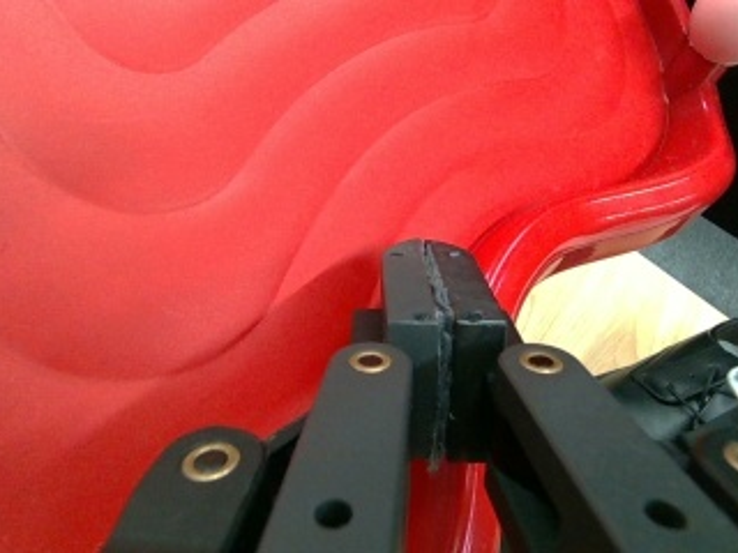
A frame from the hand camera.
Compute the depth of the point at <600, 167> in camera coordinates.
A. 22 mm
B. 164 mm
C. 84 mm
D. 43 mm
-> B
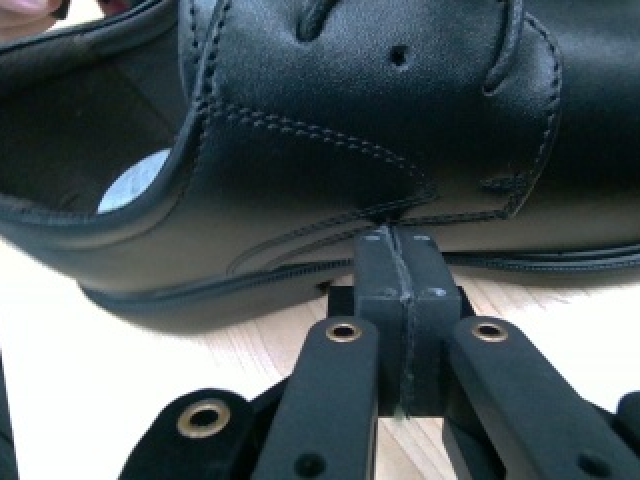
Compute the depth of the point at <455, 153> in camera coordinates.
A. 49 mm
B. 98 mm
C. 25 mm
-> B
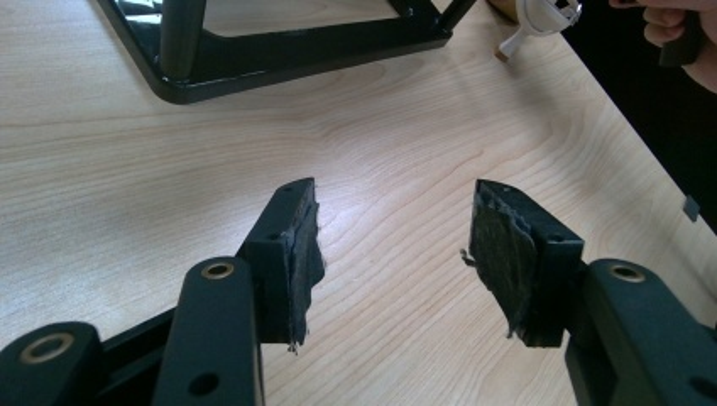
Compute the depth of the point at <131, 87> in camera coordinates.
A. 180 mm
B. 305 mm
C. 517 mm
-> A
